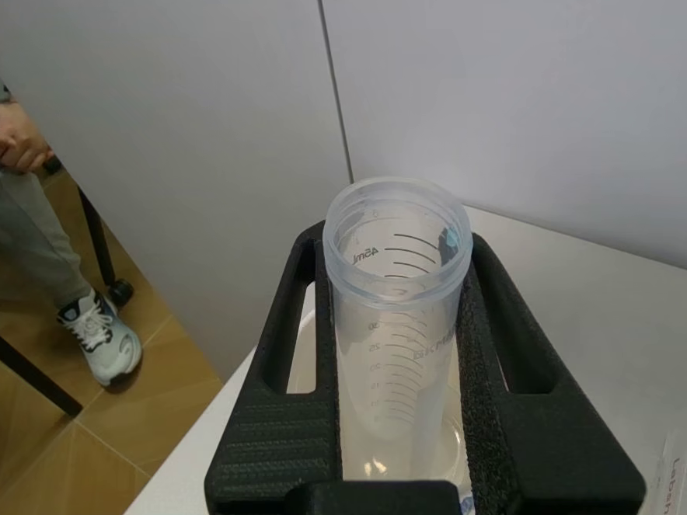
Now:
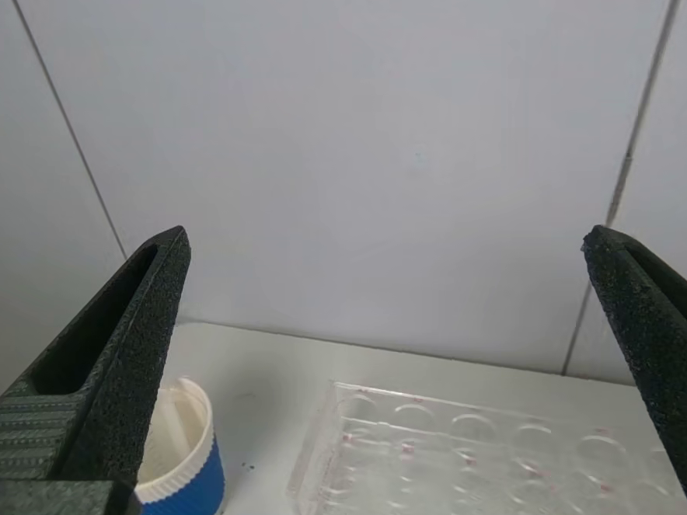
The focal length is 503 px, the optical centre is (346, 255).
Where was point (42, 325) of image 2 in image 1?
[207, 168]
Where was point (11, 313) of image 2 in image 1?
[174, 150]
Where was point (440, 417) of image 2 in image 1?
out of view
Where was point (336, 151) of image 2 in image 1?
out of view
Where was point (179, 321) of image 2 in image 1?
[385, 184]
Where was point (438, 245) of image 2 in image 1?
out of view
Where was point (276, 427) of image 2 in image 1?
hidden
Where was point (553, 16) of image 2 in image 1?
out of view
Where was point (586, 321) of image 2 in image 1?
out of view
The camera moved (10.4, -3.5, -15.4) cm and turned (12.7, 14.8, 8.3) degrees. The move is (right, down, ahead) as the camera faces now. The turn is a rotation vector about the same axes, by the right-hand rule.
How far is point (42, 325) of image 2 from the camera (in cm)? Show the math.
In image 1: (207, 168)
Lens distortion: small
Without the rotation = (207, 168) rotated by (-12.7, -14.8, -8.3) degrees = (51, 310)
Disparity in y = 310 - 325 = -15 px
Pixels from centre = 310 - 255 = 55 px
Depth = (focal length · move down - pixels from centre · move ahead) / disparity = (503 · (-3.5) - 55 · (-15.4)) / (-15) = (-1760.5 - (-847)) / (-15) = -913.5 / (-15) = 60.9 cm
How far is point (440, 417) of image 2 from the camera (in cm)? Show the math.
In image 1: out of view, so can't triangulate
Depth ≈ 36.7 cm
